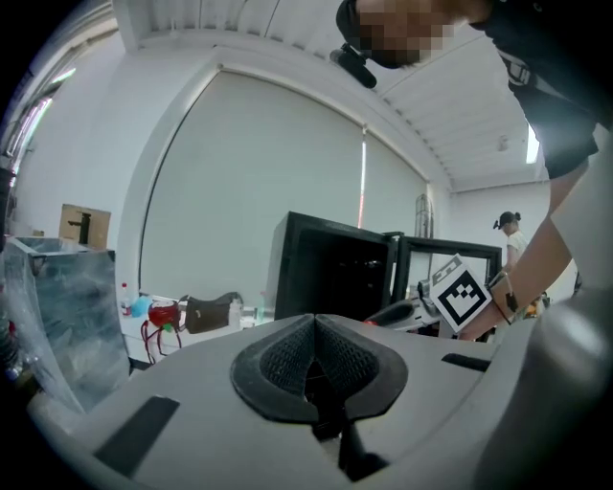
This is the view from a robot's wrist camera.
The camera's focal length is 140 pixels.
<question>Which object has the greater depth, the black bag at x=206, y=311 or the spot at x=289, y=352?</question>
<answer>black bag at x=206, y=311</answer>
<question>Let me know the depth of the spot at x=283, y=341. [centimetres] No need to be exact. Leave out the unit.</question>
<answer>8</answer>
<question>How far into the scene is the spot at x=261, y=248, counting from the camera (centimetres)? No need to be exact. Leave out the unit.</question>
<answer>100</answer>
